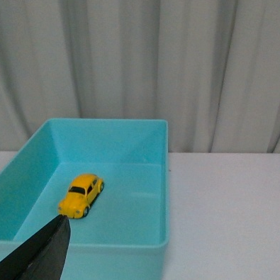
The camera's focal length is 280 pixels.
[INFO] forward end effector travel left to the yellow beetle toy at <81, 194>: 28.7 cm
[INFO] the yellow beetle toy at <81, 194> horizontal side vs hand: Left
